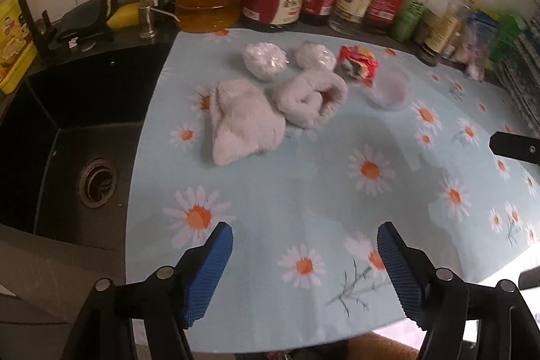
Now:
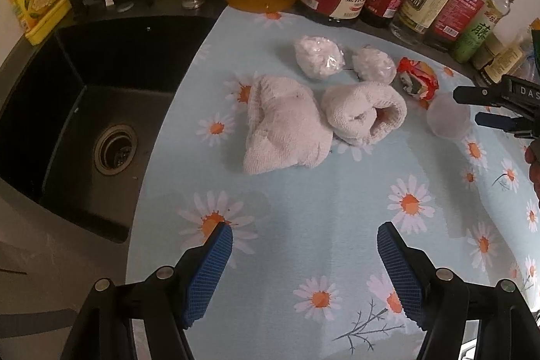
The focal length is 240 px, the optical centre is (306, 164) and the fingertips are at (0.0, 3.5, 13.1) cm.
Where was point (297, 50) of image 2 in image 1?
[245, 57]
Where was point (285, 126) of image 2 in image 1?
[242, 119]
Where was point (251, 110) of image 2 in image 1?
[213, 113]
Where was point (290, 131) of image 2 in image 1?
[248, 122]
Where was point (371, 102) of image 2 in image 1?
[313, 85]
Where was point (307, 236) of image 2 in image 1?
[281, 211]
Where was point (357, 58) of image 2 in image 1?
[299, 55]
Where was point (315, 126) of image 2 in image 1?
[268, 115]
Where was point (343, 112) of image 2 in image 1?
[289, 98]
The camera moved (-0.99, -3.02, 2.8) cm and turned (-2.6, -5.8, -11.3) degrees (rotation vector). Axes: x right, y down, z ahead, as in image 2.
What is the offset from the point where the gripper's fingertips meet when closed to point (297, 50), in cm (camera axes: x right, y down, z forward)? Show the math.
Same point in image 1: (245, 57)
Lens distortion: too large to triangulate
Depth by eye: about 23.1 cm
Right of the camera: about -0.9 cm
Down from the camera: about -12.0 cm
From the fingertips = (right, down, depth) - fingertips = (-0.9, -12.0, 23.1) - (0.0, 3.5, 13.1) = (-0.9, -15.5, 10.0) cm
Between the fingers? no
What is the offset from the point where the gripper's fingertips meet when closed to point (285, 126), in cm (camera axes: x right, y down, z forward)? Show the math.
Same point in image 1: (242, 119)
Lens distortion: too large to triangulate
Depth by eye: about 17.8 cm
Right of the camera = (x - centre x) * depth / focal length = (285 - 306) * 17.8 / 240 = -1.6 cm
Down from the camera = (y - centre y) * depth / focal length = (126 - 164) * 17.8 / 240 = -2.8 cm
From the fingertips = (right, down, depth) - fingertips = (-1.6, -2.8, 17.8) - (0.0, 3.5, 13.1) = (-1.6, -6.3, 4.7) cm
Between the fingers? no
